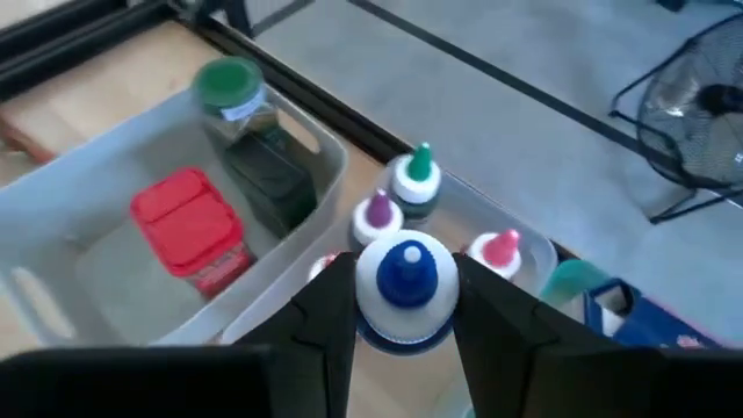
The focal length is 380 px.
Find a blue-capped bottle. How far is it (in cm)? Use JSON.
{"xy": [405, 288], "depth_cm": 8.8}
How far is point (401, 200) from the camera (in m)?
0.234
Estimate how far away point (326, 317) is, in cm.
6.8
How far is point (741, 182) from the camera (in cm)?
111.0
